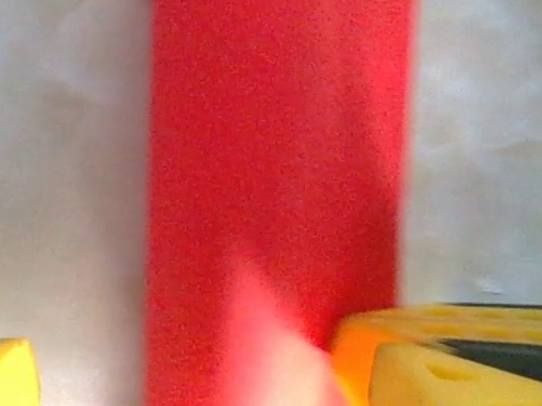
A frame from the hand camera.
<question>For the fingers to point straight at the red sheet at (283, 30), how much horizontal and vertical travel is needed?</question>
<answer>The move is 2.1 cm right and 3.4 cm up.</answer>
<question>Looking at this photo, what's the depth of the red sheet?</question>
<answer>Somewhere near 15.6 cm.</answer>
